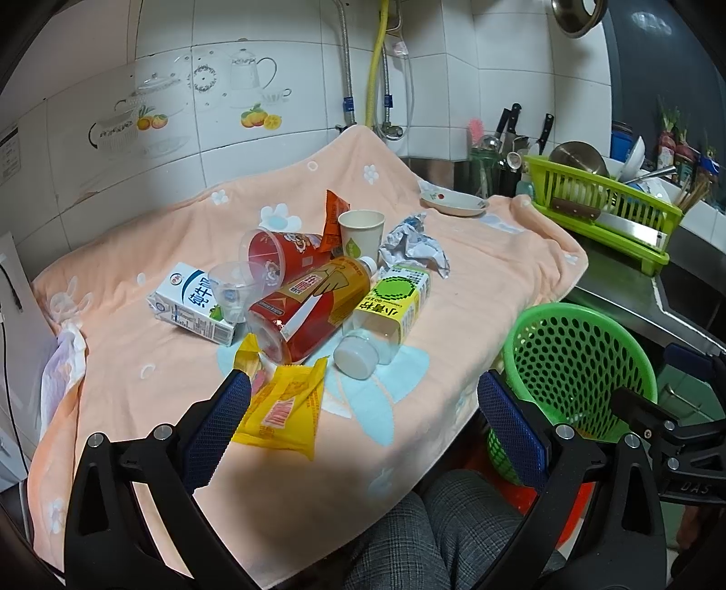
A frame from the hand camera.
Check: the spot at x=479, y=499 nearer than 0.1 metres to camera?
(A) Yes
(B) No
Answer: B
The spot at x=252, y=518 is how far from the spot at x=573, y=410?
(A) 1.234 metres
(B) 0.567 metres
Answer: B
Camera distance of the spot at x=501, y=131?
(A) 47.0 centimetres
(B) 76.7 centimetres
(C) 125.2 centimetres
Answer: B
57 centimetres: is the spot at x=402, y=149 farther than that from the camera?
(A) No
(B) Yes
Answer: B
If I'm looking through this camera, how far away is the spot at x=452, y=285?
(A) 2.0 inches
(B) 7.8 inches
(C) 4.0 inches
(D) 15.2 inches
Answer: D
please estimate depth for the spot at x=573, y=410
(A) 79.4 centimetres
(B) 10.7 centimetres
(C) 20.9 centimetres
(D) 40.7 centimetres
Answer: D
